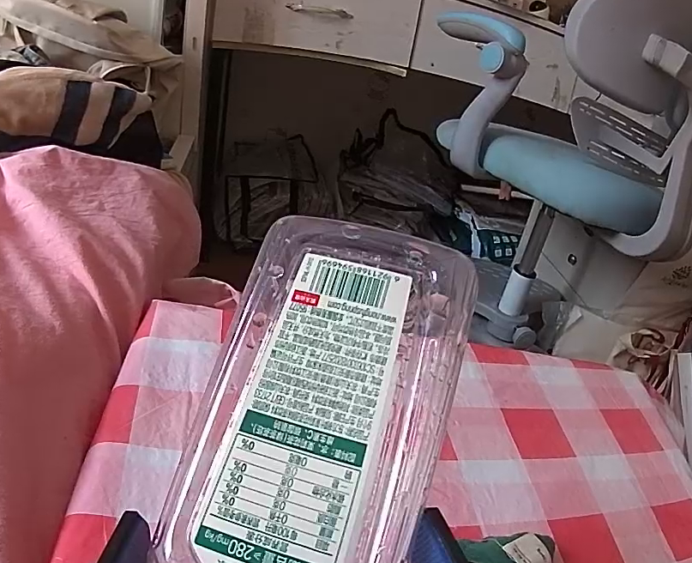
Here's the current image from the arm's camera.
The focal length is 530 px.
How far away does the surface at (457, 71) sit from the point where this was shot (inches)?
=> 42.7 in
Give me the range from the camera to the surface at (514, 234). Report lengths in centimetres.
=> 146.1 cm
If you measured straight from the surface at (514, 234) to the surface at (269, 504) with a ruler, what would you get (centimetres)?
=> 145.6 cm
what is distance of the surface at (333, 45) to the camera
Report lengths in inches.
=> 40.3 in
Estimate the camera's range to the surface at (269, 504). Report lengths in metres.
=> 0.106 m
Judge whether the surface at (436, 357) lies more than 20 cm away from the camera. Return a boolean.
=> False
